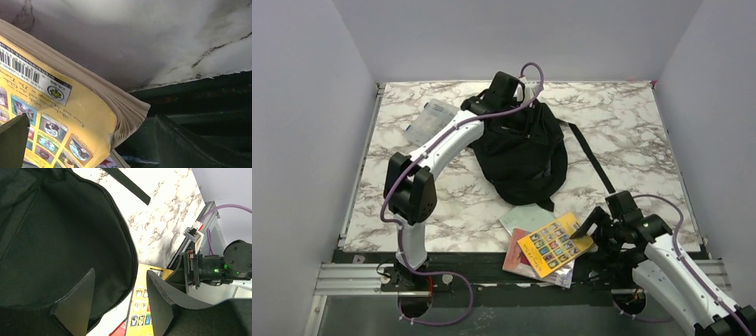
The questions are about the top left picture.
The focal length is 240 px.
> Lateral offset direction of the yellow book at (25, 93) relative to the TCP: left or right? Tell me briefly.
Left, I think.
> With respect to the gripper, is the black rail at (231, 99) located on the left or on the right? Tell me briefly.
Easy: right.
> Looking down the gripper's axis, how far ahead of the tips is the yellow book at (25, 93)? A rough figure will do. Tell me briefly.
I'd say 9 millimeters.
